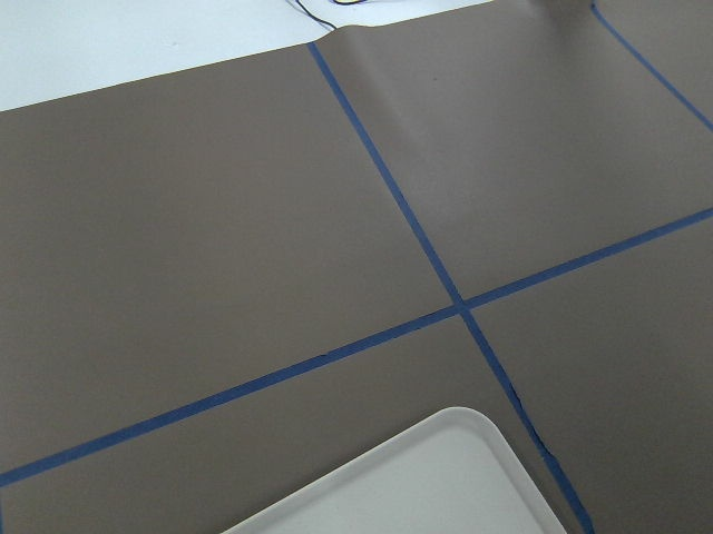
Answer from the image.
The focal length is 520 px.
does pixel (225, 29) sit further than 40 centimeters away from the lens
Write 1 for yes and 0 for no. 1
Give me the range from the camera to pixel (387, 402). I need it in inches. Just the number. 16.8
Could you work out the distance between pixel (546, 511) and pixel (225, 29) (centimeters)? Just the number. 78.5
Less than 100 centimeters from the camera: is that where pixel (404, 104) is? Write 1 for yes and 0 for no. 1
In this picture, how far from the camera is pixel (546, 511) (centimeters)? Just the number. 38.5
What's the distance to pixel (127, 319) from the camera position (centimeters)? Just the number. 45.1
